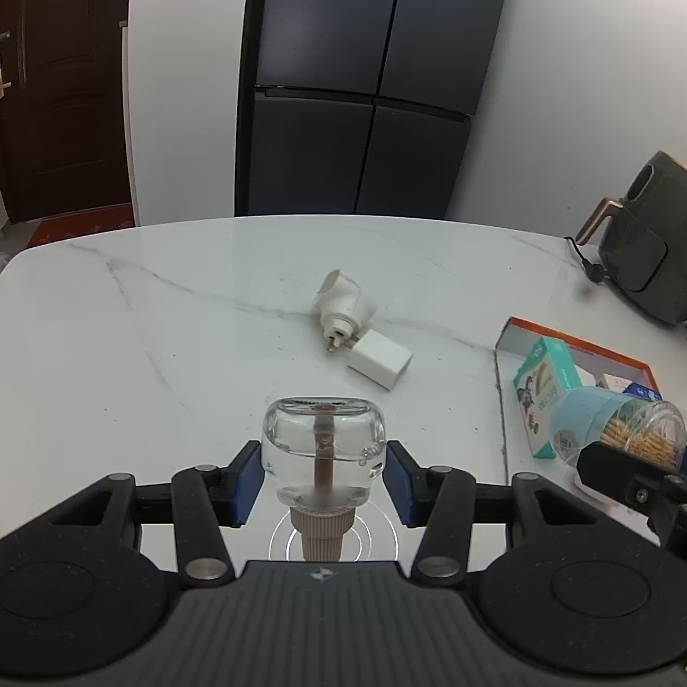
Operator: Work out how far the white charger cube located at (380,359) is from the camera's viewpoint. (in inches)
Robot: roughly 14.3 in
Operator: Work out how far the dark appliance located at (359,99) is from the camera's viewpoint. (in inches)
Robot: roughly 43.4 in
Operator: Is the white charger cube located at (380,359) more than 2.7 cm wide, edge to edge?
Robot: yes
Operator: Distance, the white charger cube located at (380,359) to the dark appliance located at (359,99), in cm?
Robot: roughly 114.4 cm
